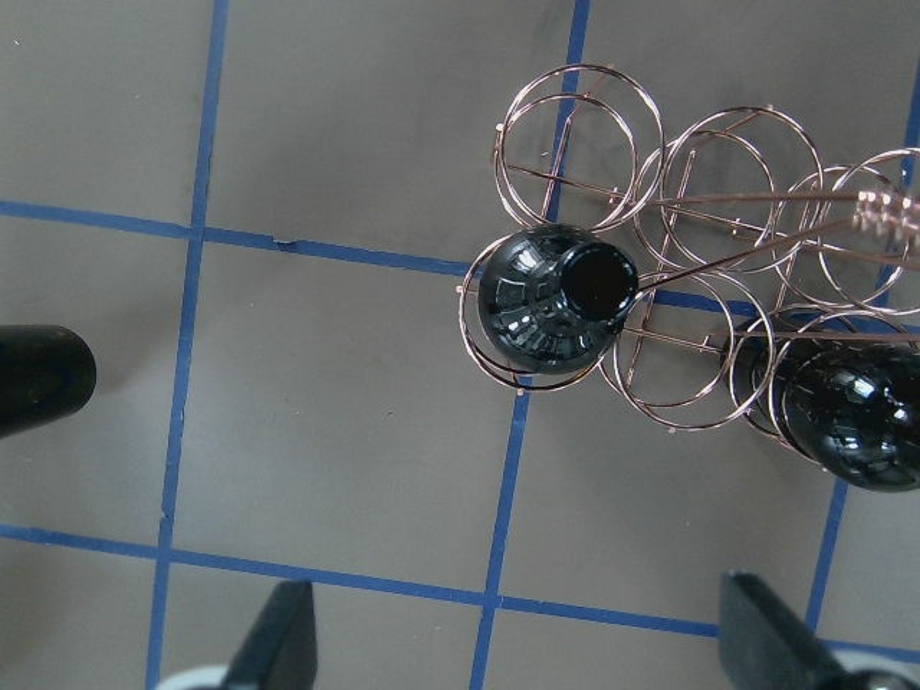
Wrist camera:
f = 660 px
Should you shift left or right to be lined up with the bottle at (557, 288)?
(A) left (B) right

(B)

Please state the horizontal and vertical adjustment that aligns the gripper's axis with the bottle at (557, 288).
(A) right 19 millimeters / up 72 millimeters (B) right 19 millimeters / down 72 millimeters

(A)

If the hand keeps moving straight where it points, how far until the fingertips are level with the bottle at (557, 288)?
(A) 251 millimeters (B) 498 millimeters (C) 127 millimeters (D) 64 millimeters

(D)

